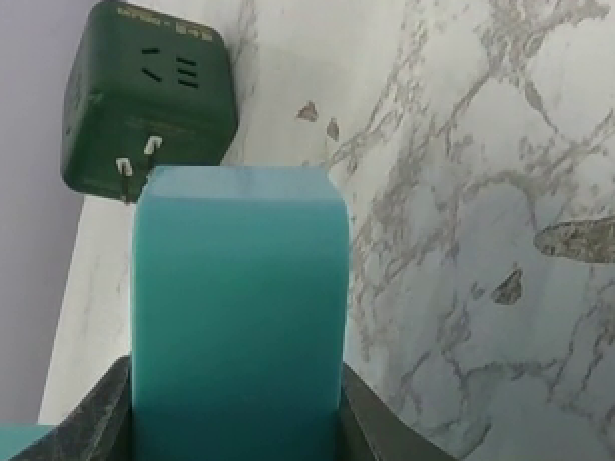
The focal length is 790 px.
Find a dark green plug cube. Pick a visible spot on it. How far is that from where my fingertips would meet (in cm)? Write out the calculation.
Where the fingertips would meet: pixel (238, 374), depth ≈ 14.9 cm
Dark green plug cube: pixel (153, 83), depth ≈ 28.4 cm
Forward = object depth - fingertip depth = 28.4 - 14.9 = 13.5 cm
Right of the fingertips ≈ -3.3 cm
Down from the fingertips ≈ -8.7 cm
Total distance = √(forward² + right² + down²) = √(13.5² + (-3.3)² + (-8.7)²) = 16.4 cm
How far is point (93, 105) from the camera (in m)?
0.278
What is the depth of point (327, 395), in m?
0.115
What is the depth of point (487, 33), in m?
0.165
